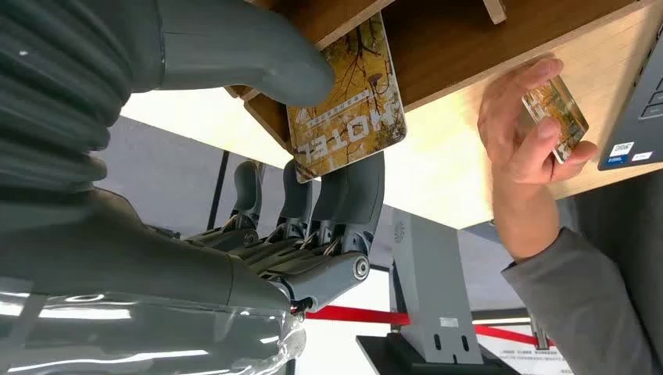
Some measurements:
**Question:** What's the depth of pixel (594, 280) in this frame? [centimetres]
**Answer:** I'd say 38.7 cm.

